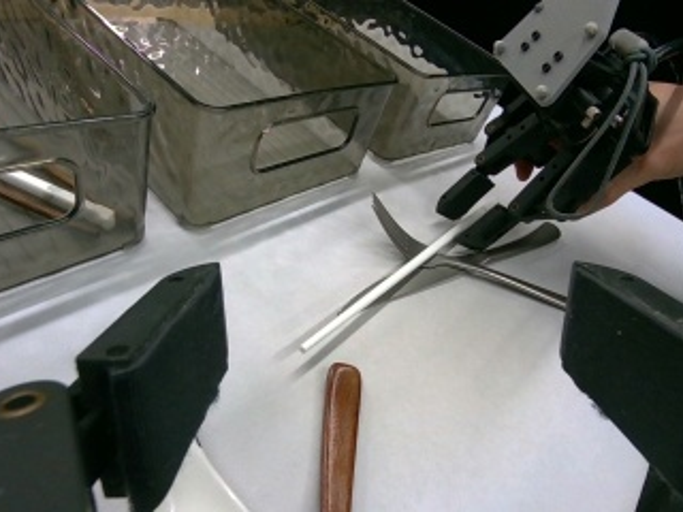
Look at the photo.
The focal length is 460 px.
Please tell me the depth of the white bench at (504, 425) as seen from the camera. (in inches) 9.0 inches.
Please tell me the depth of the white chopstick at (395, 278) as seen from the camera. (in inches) 10.6 inches.
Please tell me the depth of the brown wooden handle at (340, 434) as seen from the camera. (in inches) 7.5 inches.
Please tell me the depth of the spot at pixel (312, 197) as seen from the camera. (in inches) 12.3 inches.
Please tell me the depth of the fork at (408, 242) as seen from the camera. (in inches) 11.9 inches.
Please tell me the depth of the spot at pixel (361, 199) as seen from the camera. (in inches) 13.0 inches.
